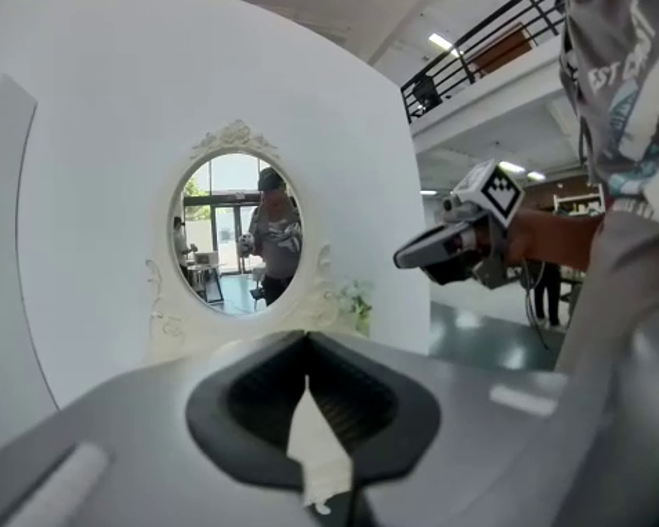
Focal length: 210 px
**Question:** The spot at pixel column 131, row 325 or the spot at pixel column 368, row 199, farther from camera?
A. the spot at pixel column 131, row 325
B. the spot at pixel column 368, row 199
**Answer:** B. the spot at pixel column 368, row 199

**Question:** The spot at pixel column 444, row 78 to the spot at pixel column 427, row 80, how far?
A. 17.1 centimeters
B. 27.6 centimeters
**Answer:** B. 27.6 centimeters

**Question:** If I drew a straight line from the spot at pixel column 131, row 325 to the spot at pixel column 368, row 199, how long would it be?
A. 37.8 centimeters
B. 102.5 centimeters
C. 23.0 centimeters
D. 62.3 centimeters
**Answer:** B. 102.5 centimeters

